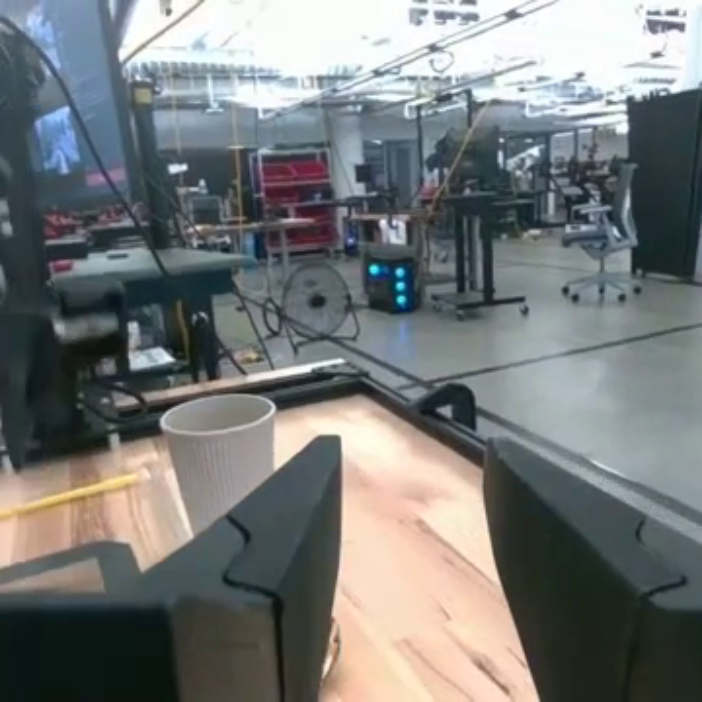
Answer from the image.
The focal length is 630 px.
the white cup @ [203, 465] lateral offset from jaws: Left: 4.5 inches.
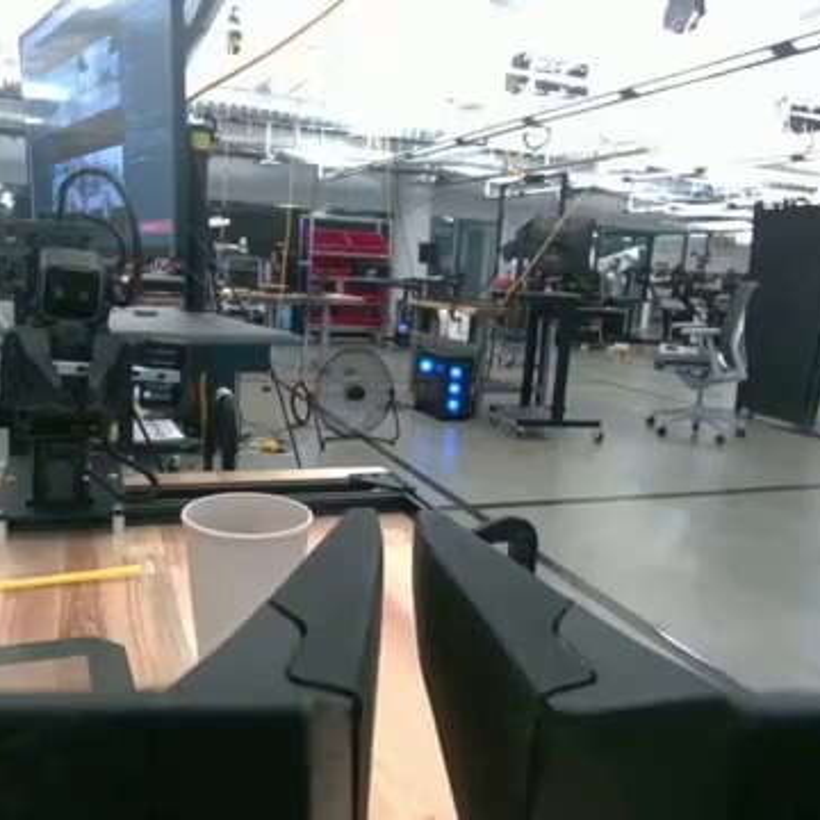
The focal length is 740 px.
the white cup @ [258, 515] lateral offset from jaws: Left: 2.3 inches.
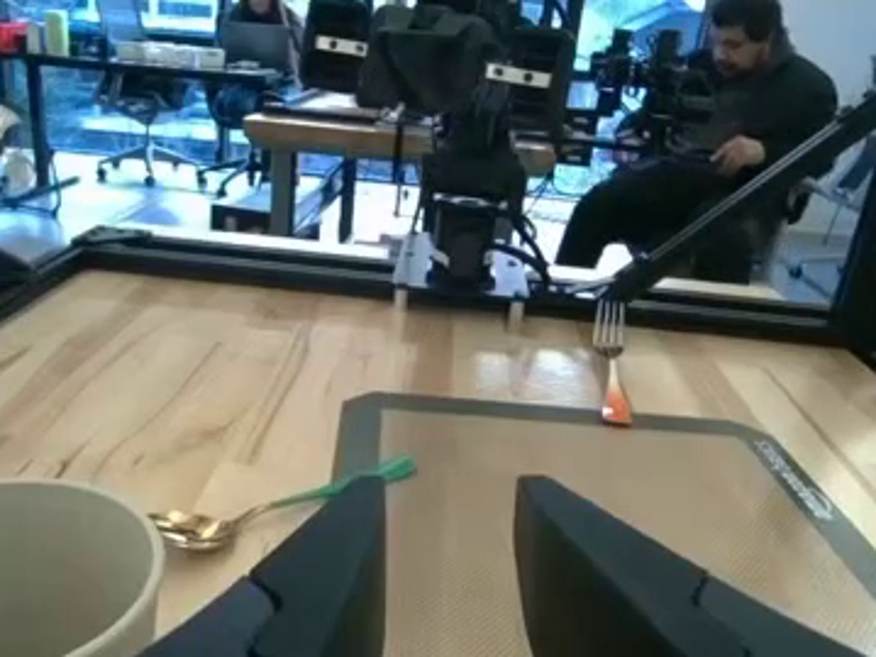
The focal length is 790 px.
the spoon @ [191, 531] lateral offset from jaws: Left: 4.2 inches.
